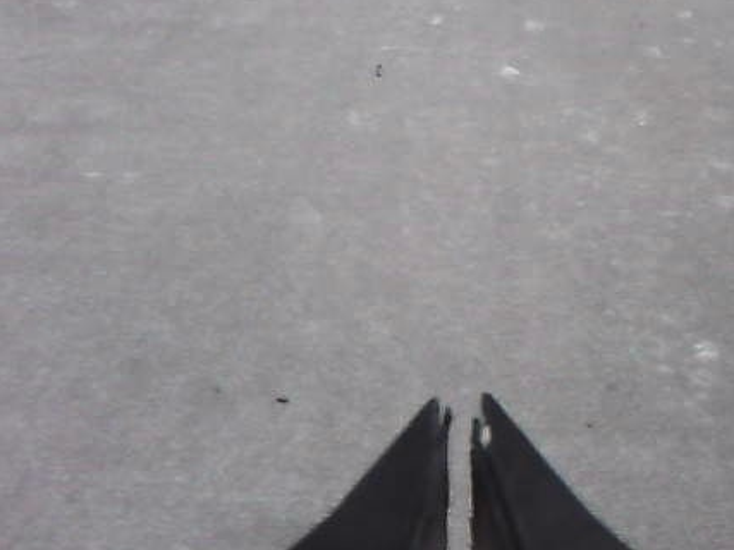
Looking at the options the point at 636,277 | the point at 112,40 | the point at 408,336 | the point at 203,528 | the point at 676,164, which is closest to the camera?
the point at 203,528

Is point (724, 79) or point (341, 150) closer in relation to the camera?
point (341, 150)

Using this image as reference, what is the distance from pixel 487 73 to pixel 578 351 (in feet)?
0.76

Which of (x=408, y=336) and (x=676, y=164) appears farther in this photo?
(x=676, y=164)

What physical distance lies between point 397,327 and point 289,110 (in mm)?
174

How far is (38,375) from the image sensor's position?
27.6 centimetres

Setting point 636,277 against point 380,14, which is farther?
point 380,14

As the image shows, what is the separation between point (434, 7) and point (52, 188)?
11.53 inches

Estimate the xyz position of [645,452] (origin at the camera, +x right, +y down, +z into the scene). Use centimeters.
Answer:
(8.9, 5.7, 24.5)

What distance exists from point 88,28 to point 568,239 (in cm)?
33.3

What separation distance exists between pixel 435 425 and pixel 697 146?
1.089 feet

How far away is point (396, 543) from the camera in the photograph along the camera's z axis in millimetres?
84

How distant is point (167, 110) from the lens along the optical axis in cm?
41.7

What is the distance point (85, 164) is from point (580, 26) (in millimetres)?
326

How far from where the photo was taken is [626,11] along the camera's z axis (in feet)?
1.76

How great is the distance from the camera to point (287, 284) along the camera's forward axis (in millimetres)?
310

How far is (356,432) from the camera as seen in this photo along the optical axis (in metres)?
0.25

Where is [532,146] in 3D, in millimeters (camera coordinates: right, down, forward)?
(84, -66, 391)

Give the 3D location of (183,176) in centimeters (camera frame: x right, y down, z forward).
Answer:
(-8.4, -4.6, 36.9)

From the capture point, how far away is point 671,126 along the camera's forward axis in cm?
40.7

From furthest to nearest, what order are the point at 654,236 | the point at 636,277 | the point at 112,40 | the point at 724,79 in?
1. the point at 112,40
2. the point at 724,79
3. the point at 654,236
4. the point at 636,277

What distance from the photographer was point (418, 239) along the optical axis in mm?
332

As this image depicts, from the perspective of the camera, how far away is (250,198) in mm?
355
